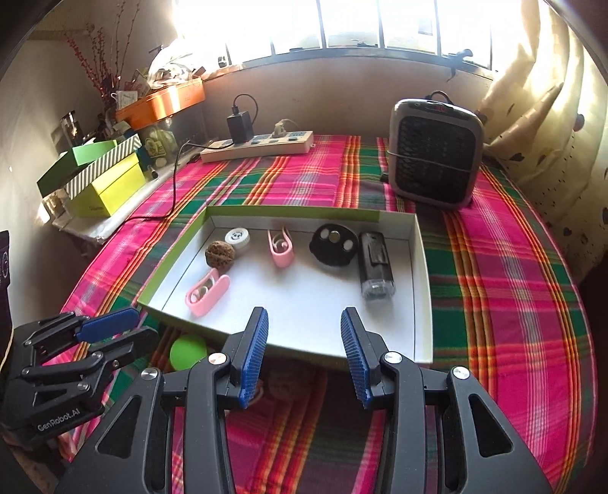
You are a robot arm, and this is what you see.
If the walnut were nudged slightly leftward in the image, would it get farther sideways from the dark flashlight?
yes

Scanning the photo from top to bottom, do you reach the white cap near (238, 238) after the power strip?
yes

If the shallow white tray near (422, 274) were pushed to the left in the image, would it end up nearer the photo's centre?
yes

